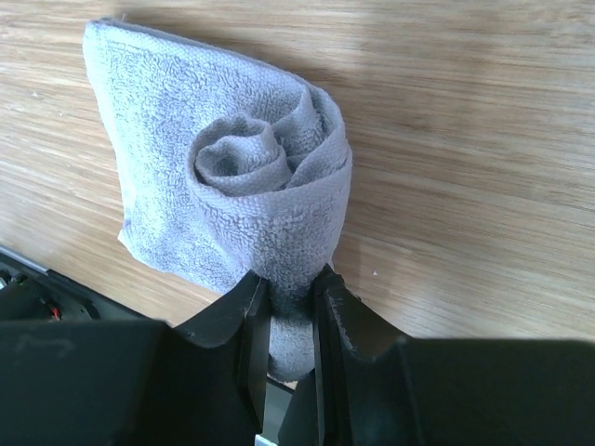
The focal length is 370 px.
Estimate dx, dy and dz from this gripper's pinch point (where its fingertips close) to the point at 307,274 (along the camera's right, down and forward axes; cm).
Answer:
(0.6, 0.0, -2.5)

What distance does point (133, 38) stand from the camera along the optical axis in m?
0.142

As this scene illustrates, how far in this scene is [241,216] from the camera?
108 millimetres

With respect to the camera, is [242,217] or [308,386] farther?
[308,386]

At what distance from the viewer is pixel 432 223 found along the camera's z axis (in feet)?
0.463

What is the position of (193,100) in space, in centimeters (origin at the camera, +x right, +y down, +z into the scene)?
(-4.2, -4.9, 14.5)

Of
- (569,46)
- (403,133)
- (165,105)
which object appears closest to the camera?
(569,46)

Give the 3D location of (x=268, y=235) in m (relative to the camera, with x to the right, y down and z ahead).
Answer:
(-0.009, 0.004, 0.111)

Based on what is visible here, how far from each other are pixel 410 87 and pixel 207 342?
99 millimetres

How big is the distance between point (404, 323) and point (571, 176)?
100mm

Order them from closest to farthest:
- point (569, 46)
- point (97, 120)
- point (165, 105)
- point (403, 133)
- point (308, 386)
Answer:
point (569, 46) → point (403, 133) → point (165, 105) → point (308, 386) → point (97, 120)

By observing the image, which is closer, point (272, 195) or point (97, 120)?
point (272, 195)

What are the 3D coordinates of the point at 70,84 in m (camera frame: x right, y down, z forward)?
(-0.127, -0.077, 0.200)

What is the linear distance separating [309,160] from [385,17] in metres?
0.049

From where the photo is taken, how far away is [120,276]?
0.316 metres

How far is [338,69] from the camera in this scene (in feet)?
0.411

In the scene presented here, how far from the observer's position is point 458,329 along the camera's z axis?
16.5cm

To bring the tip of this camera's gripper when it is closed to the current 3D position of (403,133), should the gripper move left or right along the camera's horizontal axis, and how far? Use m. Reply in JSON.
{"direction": "right", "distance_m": 0.039}

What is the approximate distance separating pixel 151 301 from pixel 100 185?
0.384 feet

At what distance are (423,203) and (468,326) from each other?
0.065m

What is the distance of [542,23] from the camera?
0.093 meters

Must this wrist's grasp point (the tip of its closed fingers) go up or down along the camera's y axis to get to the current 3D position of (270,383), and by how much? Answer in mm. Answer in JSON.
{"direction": "down", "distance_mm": 111}

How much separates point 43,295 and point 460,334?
0.440 metres

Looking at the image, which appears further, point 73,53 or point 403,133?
point 73,53

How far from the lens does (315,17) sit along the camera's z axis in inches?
4.68

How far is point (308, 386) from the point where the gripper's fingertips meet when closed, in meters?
0.074

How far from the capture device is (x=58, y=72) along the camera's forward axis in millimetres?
199
